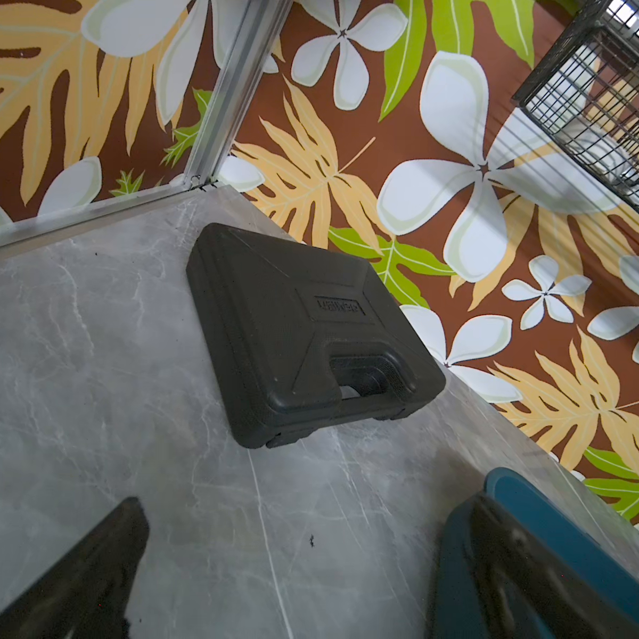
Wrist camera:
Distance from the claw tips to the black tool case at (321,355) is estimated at 19.0 cm.
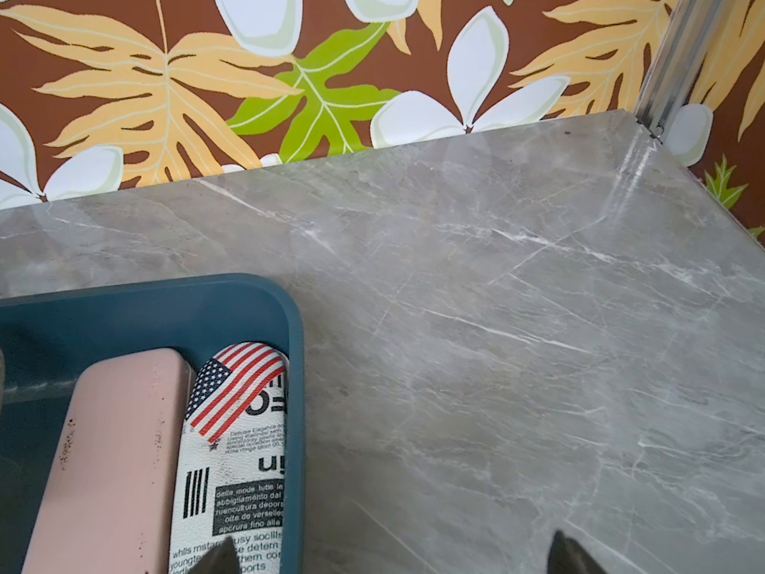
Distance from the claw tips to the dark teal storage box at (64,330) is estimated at 28.0 cm.
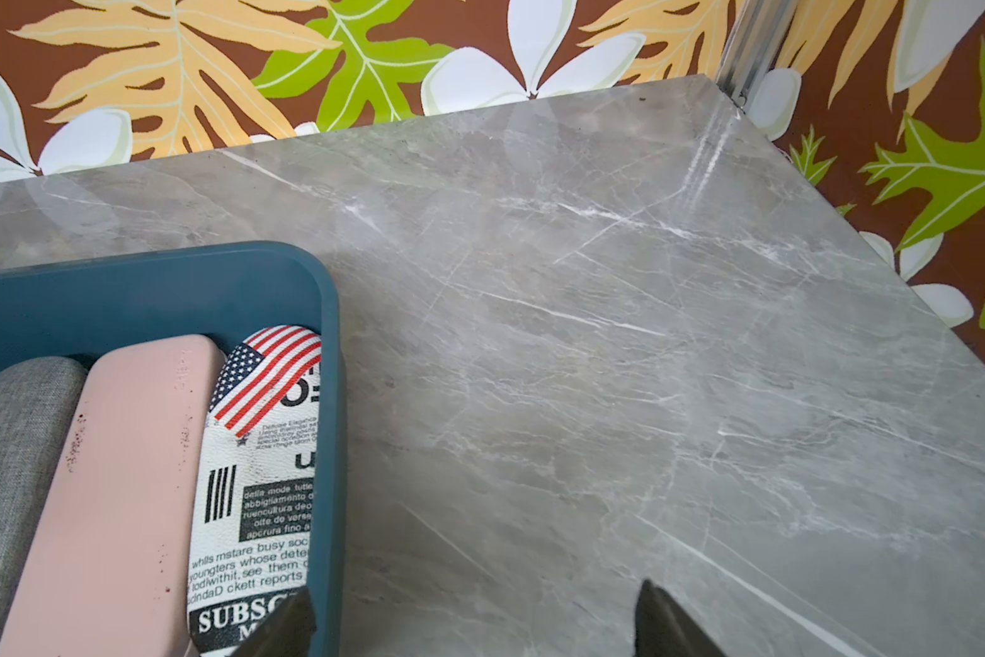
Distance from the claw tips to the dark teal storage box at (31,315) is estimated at 29.2 cm.
